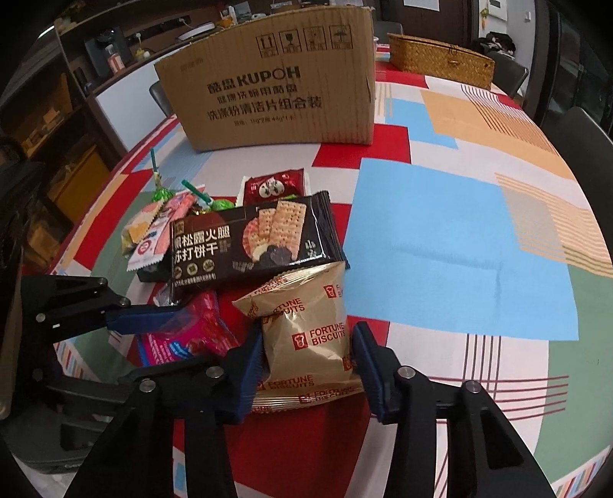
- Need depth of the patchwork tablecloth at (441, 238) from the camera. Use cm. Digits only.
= 15.7
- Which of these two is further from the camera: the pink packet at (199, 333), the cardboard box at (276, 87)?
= cardboard box
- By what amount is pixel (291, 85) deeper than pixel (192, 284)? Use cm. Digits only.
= 3.6
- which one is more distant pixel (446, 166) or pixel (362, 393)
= pixel (446, 166)
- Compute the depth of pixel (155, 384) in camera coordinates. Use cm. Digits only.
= 6.3
